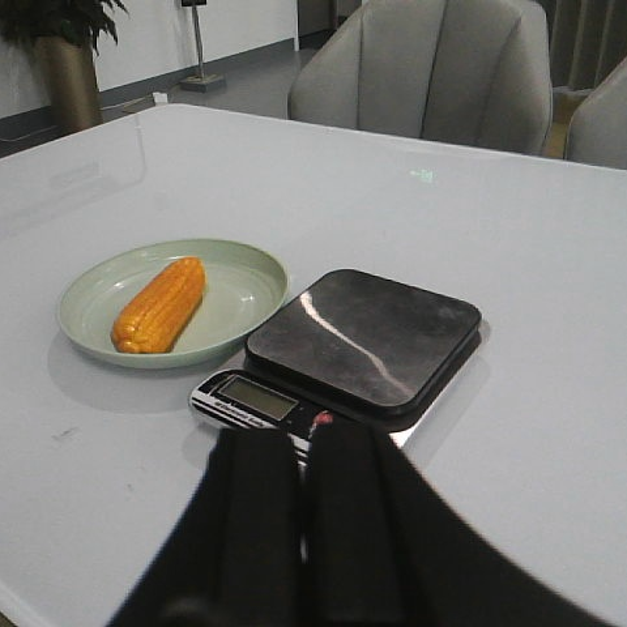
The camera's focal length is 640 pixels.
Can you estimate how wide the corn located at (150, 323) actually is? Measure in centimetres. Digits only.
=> 4.5
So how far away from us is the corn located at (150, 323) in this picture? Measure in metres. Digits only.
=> 0.494
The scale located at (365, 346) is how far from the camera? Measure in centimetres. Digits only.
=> 45.2
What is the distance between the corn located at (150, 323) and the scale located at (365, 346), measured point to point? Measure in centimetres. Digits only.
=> 16.6
